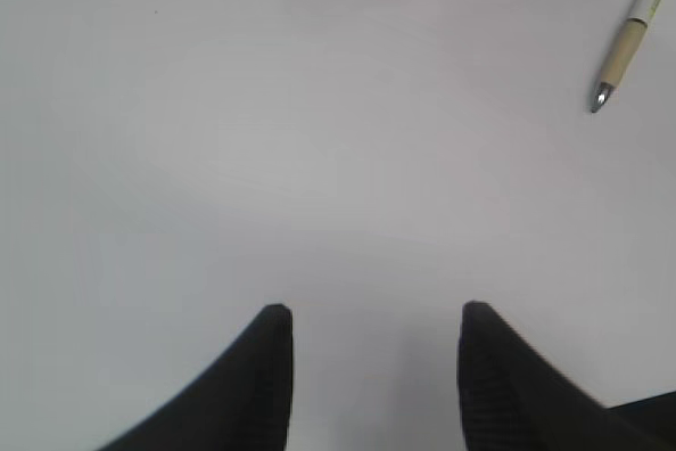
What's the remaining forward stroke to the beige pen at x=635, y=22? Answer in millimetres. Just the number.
219
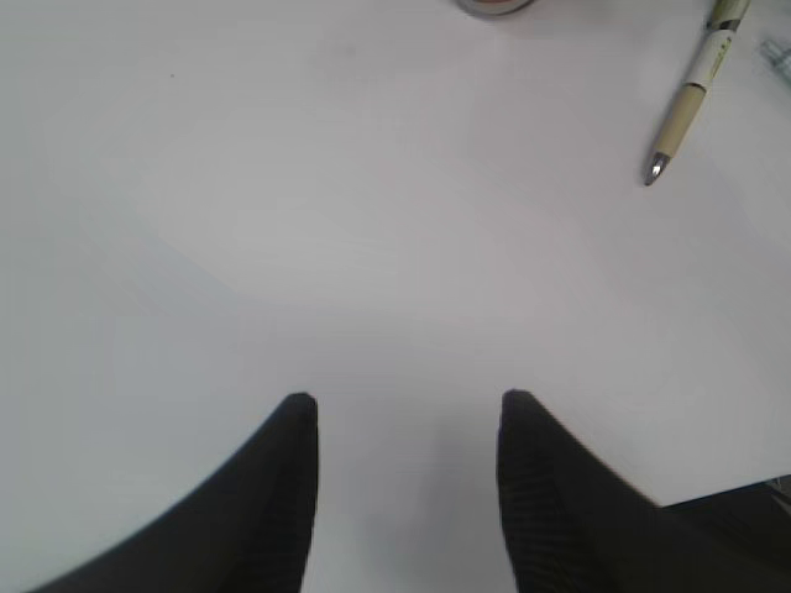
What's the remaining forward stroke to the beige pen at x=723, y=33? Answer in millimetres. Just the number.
228
